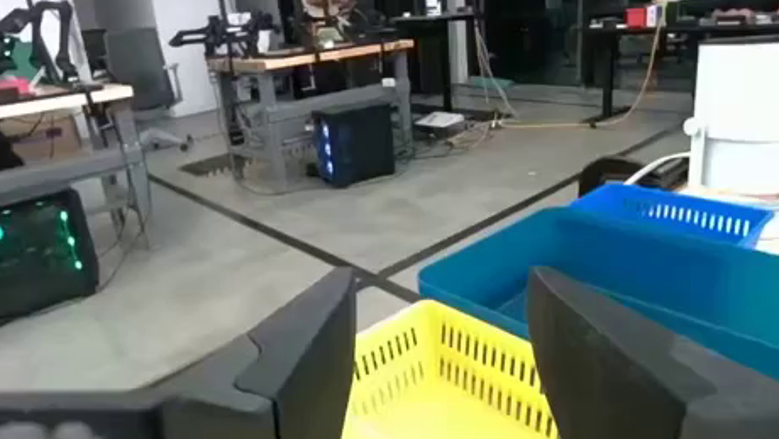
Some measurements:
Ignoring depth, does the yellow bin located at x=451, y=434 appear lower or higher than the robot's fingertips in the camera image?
Lower

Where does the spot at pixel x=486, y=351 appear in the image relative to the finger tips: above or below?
Below

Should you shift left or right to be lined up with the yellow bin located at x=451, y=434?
Right

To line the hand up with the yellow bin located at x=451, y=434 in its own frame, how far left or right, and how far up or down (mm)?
Right: 21 mm / down: 182 mm

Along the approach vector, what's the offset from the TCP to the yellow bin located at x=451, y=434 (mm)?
155 mm

